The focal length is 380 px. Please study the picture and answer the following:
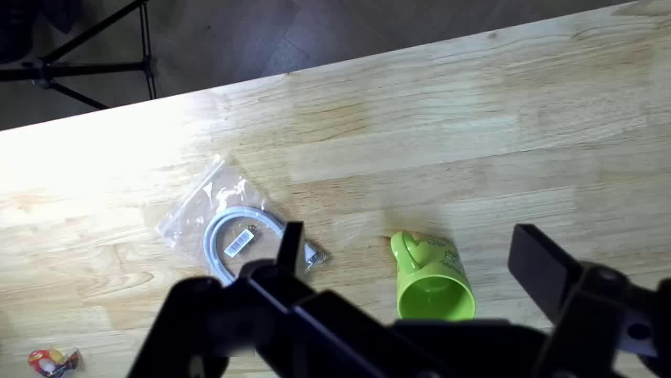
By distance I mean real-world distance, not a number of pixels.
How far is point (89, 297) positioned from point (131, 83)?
106.3 cm

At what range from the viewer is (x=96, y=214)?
56.3 centimetres

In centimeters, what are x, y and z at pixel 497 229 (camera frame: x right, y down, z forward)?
(20.3, 4.9, 48.9)

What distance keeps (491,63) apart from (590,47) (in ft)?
0.328

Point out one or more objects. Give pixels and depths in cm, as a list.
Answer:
- mug (433, 271): 42.1 cm
- packet (226, 221): 52.4 cm

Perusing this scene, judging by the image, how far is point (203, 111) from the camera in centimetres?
48.9

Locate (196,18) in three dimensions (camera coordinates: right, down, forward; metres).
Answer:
(-0.488, -0.598, 1.333)

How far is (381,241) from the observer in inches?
20.32

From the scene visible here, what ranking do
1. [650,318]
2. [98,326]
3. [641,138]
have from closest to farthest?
[650,318] → [641,138] → [98,326]

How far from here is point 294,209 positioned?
1.697 feet

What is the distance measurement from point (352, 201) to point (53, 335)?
1.896ft

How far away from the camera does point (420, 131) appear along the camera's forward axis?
461mm

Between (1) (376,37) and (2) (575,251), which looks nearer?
(2) (575,251)

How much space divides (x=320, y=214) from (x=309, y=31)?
0.964 metres

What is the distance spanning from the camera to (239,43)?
1.336 meters

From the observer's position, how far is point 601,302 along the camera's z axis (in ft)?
0.311

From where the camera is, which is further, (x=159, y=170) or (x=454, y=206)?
(x=159, y=170)

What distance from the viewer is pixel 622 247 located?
0.476 meters
